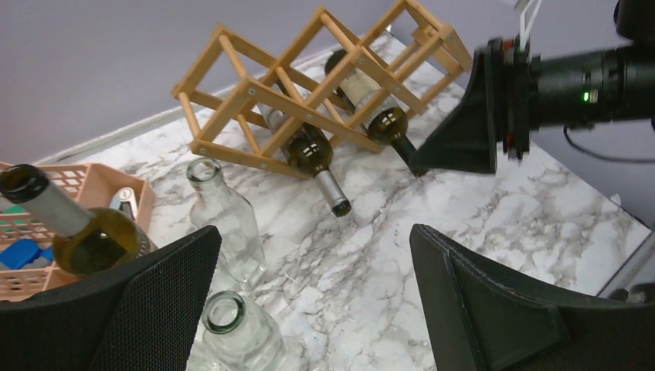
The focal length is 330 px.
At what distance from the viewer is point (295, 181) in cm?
60.3

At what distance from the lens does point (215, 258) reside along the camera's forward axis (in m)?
0.144

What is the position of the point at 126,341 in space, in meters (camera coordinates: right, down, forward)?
(-0.049, 0.036, 0.079)

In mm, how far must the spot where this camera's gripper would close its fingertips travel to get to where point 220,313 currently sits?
124

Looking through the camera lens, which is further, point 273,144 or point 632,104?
point 273,144

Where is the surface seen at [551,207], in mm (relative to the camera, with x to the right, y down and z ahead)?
(403, 33, 606)

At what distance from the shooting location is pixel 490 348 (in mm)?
80

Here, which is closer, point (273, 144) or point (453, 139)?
point (453, 139)

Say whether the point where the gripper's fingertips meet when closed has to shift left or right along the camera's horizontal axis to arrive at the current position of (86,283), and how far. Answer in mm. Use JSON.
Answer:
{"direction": "left", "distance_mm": 54}

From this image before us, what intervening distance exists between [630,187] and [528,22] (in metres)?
0.592

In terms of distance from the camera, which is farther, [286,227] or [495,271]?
[286,227]

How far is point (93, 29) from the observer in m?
0.510

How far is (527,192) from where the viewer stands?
2.041ft

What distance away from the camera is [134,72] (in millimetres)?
592

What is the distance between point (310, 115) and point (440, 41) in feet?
0.723

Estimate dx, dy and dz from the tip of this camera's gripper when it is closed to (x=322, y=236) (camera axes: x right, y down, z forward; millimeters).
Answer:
(-6, 58, 398)

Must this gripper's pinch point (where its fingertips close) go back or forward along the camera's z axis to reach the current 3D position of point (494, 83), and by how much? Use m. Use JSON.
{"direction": "forward", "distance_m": 0.095}

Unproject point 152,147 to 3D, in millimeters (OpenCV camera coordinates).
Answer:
(-336, -80, 627)

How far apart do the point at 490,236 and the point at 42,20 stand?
29.77 inches

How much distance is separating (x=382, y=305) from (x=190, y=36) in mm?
573

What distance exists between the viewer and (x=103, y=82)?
573 millimetres

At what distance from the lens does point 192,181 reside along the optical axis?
0.949ft

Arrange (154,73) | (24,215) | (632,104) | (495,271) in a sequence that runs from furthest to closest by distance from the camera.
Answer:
(154,73) > (24,215) > (632,104) > (495,271)

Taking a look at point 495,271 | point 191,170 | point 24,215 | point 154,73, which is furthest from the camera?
point 154,73

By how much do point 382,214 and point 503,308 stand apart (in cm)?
50.6

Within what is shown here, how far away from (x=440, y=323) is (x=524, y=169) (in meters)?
0.644

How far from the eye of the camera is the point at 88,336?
0.067 meters
